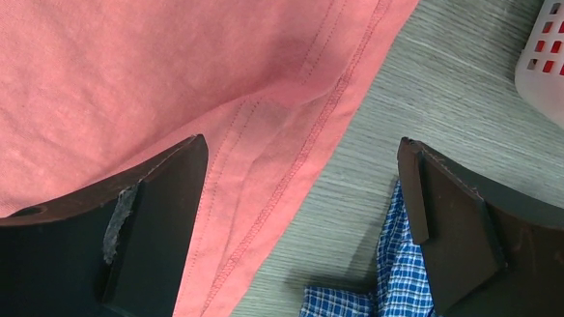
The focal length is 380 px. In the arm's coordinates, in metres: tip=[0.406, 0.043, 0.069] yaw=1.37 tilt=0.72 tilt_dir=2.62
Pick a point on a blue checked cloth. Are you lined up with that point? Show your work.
Blue checked cloth: at (400, 310)
Going straight down, the gripper lands at: (288, 132)
Offset right in the picture: about 0.064 m
Offset up in the picture: about -0.108 m
Picture right, in the arm's axes = (cos(yaw), sin(yaw)) = (cos(1.37), sin(1.37)) = (0.199, 0.980)
Picture up, in the arm's axes = (-sin(yaw), cos(yaw)) = (-0.980, 0.199)
Move = offset right * picture right + offset up * picture up = 0.064 * (0.199, 0.980) + (-0.108) * (-0.980, 0.199) = (0.119, 0.041) m
New position = tip + move = (0.406, 0.043) + (0.119, 0.041) = (0.525, 0.084) m
Distance to move = sqrt(0.119^2 + 0.041^2) = 0.126 m
Lined up (within 0.02 m)? 0.126 >= 0.02, so no
